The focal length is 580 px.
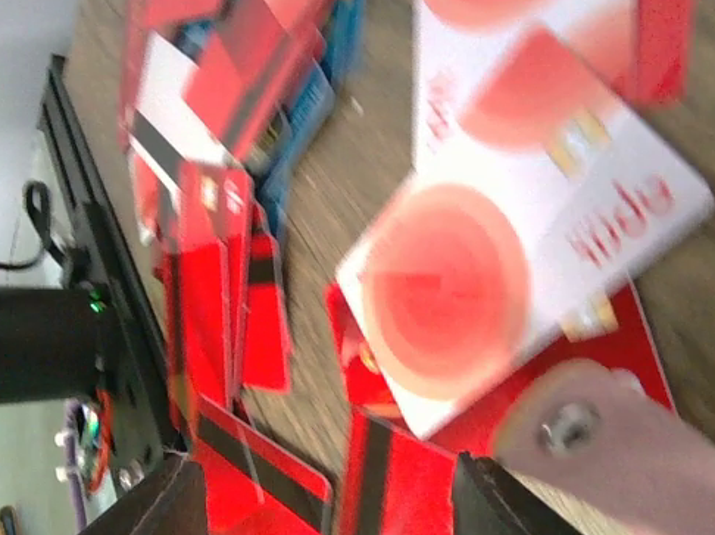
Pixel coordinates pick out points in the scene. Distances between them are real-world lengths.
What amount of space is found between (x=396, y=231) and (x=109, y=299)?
0.696ft

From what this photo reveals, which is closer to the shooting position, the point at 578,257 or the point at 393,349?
the point at 578,257

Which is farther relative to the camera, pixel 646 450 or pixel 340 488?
pixel 340 488

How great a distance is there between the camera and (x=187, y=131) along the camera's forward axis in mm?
230

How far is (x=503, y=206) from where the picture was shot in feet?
0.43

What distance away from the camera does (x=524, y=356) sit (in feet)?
0.41

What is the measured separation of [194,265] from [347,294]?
3.45 inches

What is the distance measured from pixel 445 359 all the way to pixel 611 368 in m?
0.04

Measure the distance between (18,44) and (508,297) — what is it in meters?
0.51

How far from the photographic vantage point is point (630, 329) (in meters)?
0.11

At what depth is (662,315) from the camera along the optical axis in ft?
0.35

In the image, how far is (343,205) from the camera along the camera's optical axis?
17.5 centimetres

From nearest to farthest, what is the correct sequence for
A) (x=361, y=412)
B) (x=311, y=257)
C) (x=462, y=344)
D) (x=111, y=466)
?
(x=462, y=344) → (x=361, y=412) → (x=311, y=257) → (x=111, y=466)

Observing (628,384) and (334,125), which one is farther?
(334,125)

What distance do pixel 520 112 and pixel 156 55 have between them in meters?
0.18

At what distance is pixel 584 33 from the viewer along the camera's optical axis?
11.9cm

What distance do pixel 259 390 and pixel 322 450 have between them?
40 millimetres

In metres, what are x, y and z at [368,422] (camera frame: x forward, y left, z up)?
(0.160, -0.003, -0.043)

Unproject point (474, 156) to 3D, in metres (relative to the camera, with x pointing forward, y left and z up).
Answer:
(0.137, -0.027, 0.026)

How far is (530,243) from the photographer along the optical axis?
12.5 cm

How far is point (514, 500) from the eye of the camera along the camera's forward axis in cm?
7.6

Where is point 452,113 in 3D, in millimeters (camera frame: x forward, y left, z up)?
(142, -23, 37)

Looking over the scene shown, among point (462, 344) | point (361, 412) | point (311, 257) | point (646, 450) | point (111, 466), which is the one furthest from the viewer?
point (111, 466)
